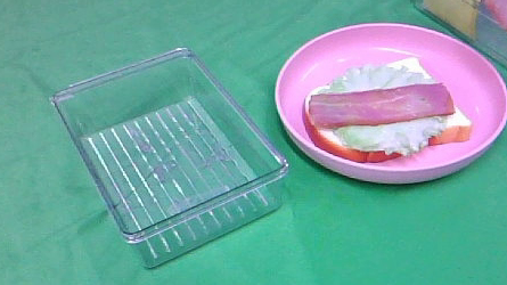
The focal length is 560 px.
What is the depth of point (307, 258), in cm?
43.5
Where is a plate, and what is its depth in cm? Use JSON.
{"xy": [474, 83], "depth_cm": 54.4}
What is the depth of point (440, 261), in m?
0.432
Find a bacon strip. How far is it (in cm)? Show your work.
Location: (383, 106)
Edge pixels: (309, 113), (452, 99)
Size in the image = √((452 - 309)² + (113 - 99)²) = 144 px
Actual size ≈ 12.9 cm
Distance = focal length · actual size / size in the image = 560 · 12.9 / 144 = 50.2 cm
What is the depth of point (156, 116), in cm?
54.7
